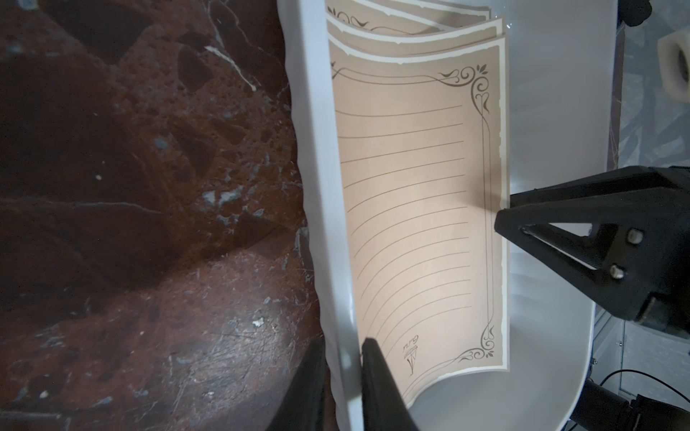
In the actual world, the spot at x=131, y=325 is how far from the spot at x=440, y=104 in cm? Roughly is fine.
22
From where the camera is, is the spot at x=347, y=353 the more distant one compared to the spot at x=286, y=364?
nope
What depth does the camera see the spot at x=473, y=329 at in cm? Roughly is fine.
22
What distance is the spot at x=247, y=139 from the camera at in cm? Roughly is fine.
13
I'm trying to tell which is farther from the camera, the spot at x=200, y=194 or the spot at x=440, y=104.
spot at x=440, y=104
